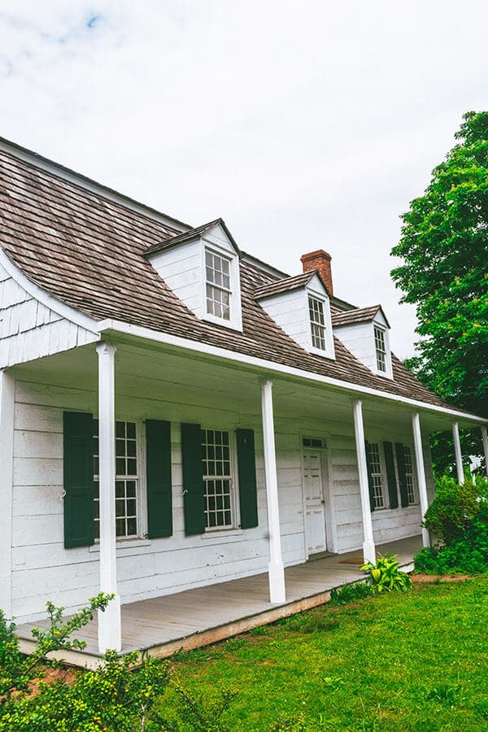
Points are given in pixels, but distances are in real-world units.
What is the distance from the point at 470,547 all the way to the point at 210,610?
579 cm

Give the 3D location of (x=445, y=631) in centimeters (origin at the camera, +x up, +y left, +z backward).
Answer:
(-280, -212, -632)

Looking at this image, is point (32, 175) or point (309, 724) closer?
point (309, 724)

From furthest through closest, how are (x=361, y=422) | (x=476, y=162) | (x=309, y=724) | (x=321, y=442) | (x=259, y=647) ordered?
(x=476, y=162) → (x=321, y=442) → (x=361, y=422) → (x=259, y=647) → (x=309, y=724)

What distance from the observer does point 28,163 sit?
28.8ft

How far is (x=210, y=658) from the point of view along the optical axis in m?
5.62

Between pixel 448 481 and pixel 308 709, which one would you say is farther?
pixel 448 481

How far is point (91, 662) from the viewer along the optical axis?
5117mm

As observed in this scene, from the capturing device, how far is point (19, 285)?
6.46 meters

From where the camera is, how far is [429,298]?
17297 mm

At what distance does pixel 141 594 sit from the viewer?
299 inches

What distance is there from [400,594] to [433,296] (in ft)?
35.0

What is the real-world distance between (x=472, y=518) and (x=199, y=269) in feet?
22.0

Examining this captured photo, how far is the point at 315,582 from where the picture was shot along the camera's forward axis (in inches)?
339

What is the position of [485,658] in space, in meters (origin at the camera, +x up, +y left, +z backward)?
(-2.60, -2.15, -5.34)

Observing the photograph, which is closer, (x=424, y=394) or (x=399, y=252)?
(x=424, y=394)

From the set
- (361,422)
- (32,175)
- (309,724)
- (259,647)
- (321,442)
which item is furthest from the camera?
(321,442)

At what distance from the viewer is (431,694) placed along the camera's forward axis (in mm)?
4496

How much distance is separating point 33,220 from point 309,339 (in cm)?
517

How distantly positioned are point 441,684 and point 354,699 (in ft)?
2.46

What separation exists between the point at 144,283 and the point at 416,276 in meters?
11.9

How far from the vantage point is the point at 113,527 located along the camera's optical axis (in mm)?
5301

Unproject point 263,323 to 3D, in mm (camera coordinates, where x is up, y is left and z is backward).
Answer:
(741, -332, -10406)
